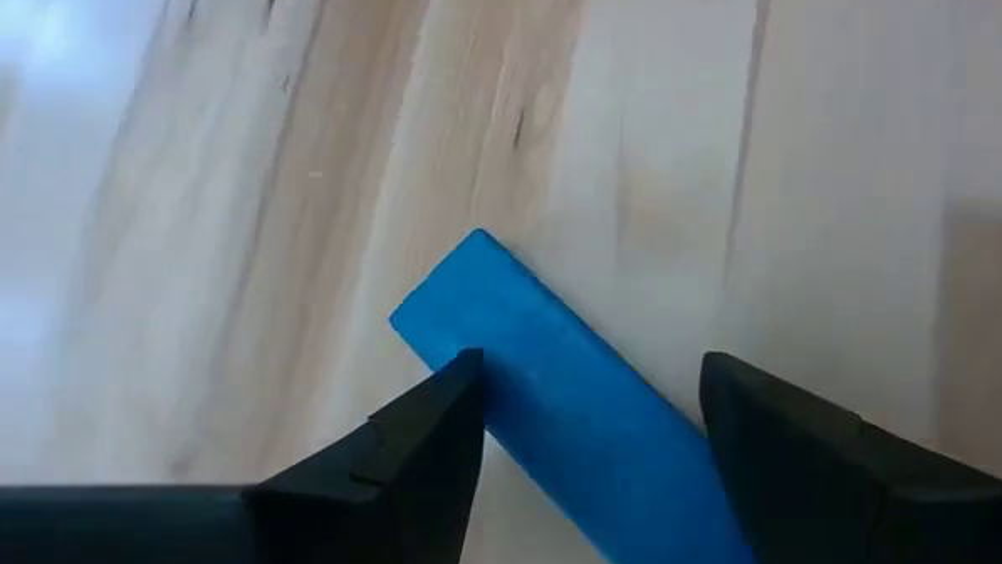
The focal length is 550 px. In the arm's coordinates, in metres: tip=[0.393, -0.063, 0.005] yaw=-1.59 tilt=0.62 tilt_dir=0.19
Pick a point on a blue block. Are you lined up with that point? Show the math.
Blue block: at (554, 408)
Where the gripper would land if lowered vertically: (592, 383)
Gap right in the picture ≈ -0.007 m
Gap up in the picture ≈ -0.005 m
Picture right, in the arm's axes = (cos(yaw), sin(yaw)) = (cos(-1.59), sin(-1.59)) = (-0.019, -1.000)
Picture up, in the arm's axes = (-sin(yaw), cos(yaw)) = (1.000, -0.019)
Move = gap right * picture right + gap up * picture up = -0.007 * (-0.019, -1.000) + (-0.005) * (1.000, -0.019) = (-0.005, 0.007) m
New position = tip + move = (0.393, -0.063) + (-0.005, 0.007) = (0.388, -0.056) m
Length of the move = sqrt((-0.005)^2 + 0.007^2) = 0.009 m
Lined up (within 0.02 m)? 0.009 < 0.02, so yes
